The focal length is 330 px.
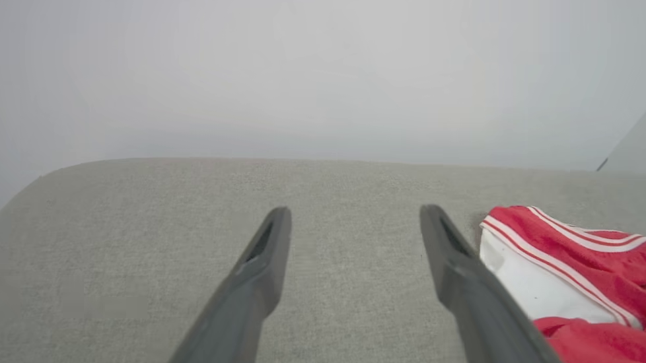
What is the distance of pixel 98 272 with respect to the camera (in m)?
0.28

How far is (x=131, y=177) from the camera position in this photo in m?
0.37

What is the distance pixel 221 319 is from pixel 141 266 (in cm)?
25.6

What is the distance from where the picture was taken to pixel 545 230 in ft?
0.99

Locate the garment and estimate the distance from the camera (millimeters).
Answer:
(629,300), 250 millimeters

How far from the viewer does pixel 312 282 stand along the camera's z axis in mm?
282

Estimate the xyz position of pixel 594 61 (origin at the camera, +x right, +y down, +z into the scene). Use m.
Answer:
(0.471, -0.209, 0.500)

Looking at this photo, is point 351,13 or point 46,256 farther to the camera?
point 351,13

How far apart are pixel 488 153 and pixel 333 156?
0.31 metres

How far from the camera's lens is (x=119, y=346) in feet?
0.79

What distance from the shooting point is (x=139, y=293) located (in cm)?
27.1

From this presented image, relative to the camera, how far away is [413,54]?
454 mm

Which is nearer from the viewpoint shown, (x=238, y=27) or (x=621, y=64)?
(x=238, y=27)

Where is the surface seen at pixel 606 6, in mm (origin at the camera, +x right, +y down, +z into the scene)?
(439, -272, 435)

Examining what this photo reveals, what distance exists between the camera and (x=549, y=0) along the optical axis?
42.0cm

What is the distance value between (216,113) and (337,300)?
33.2cm

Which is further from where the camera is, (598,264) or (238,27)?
(238,27)

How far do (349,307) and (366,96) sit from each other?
1.070 feet
